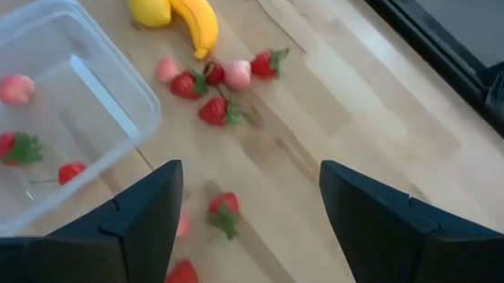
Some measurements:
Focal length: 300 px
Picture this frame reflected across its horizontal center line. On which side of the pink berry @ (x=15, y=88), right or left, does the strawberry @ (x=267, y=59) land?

Right

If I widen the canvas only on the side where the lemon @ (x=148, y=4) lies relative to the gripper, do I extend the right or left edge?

Left

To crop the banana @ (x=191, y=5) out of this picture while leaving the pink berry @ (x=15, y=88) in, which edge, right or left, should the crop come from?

Right

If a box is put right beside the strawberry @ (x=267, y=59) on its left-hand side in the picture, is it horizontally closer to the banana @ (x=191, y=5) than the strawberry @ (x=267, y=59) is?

Yes

